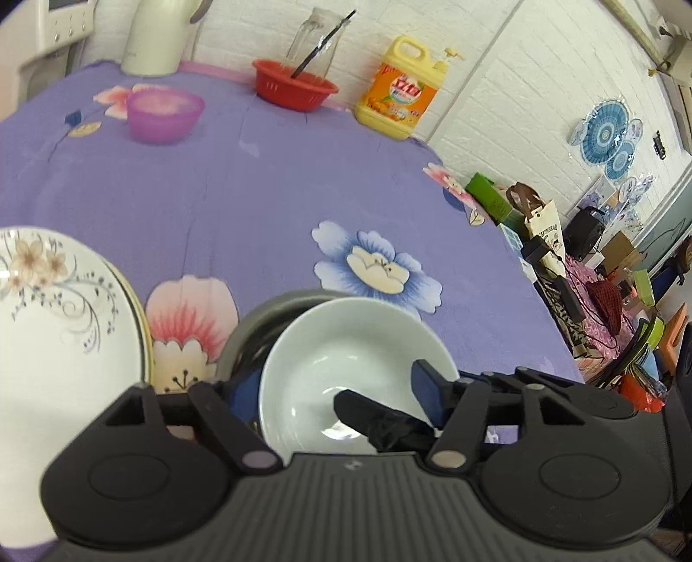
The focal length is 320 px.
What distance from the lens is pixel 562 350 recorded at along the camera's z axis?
394 millimetres

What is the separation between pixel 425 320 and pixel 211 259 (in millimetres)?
193

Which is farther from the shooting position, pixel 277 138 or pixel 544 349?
pixel 277 138

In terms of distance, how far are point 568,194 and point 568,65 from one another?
1.919ft

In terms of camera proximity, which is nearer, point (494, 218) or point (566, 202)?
point (494, 218)

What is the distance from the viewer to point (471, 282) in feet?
1.265

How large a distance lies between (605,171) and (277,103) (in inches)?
52.66

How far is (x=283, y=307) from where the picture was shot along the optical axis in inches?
6.59

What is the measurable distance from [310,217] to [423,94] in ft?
1.617

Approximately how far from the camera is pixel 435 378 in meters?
0.124

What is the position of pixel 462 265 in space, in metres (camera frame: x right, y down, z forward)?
(0.136, -0.028, 0.404)

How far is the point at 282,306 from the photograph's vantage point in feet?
0.548

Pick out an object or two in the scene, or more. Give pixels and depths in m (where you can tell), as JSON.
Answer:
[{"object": "white bowl", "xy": [346, 367], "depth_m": 0.175}, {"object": "steel bowl", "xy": [260, 320]}, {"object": "purple flowered tablecloth", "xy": [268, 181], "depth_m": 0.331}]

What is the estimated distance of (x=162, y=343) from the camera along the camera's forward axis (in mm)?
167

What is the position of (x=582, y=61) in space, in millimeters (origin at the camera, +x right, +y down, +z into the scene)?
(718, -721, 641)

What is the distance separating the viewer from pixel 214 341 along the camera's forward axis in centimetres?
18.6

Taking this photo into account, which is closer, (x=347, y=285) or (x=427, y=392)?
(x=427, y=392)

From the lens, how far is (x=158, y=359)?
0.523 feet
